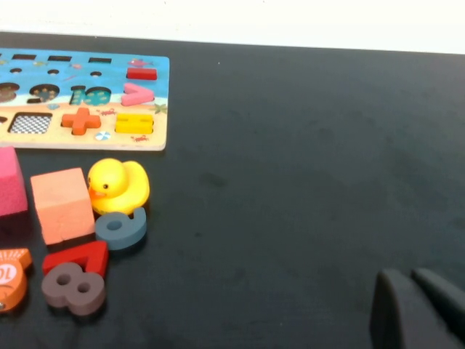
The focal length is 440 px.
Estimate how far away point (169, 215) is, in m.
0.30
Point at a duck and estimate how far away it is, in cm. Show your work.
Location: (118, 187)
Endpoints: (89, 186), (149, 186)
Size in pixels = 149 − 89 = 60 px
Real size ≈ 3.9 cm
Depth = focal length × real size ÷ size in pixels = 440 × 3.9 ÷ 60 = 28.6 cm
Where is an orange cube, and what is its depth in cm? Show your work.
Location: (61, 203)
Endpoints: (54, 172), (71, 239)
Size in pixels = √((71 − 54)² + (239 − 172)²) = 69 px
Real size ≈ 4.4 cm
Depth = focal length × real size ÷ size in pixels = 440 × 4.4 ÷ 69 = 28.1 cm
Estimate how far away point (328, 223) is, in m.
0.31
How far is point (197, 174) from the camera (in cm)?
33.5
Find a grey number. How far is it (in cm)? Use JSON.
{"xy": [120, 227], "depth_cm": 27.3}
